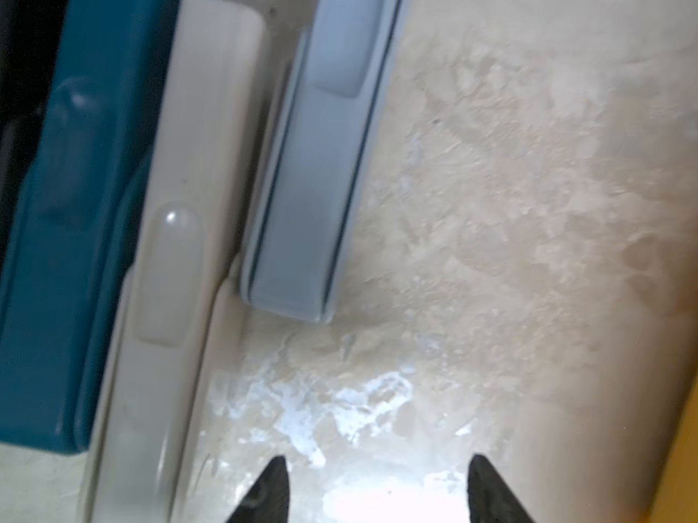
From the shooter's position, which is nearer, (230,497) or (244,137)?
(244,137)

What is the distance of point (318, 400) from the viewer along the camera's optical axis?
132 mm

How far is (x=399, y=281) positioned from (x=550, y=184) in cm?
6.6

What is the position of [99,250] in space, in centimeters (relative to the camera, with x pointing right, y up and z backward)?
(-6.2, 0.3, -10.0)

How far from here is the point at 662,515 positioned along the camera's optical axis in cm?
11.7

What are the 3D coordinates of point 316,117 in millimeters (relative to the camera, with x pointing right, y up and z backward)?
(-8, 36, -101)

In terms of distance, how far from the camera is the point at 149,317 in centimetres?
10.0

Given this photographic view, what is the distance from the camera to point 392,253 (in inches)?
5.15

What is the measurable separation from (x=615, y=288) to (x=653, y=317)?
0.020m

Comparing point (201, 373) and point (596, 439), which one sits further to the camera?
point (596, 439)

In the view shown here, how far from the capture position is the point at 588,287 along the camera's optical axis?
131 millimetres

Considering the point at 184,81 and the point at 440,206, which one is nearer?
the point at 184,81

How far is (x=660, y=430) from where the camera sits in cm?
13.2

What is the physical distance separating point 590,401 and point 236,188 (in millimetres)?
145

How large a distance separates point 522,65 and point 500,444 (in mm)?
132

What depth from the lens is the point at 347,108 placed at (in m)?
0.101

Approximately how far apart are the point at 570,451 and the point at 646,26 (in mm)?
154

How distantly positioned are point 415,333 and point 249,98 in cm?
8.8

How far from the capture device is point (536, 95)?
12.9 cm

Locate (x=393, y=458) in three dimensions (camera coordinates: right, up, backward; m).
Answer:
(0.017, -0.068, -0.133)

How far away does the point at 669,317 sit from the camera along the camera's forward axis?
131mm
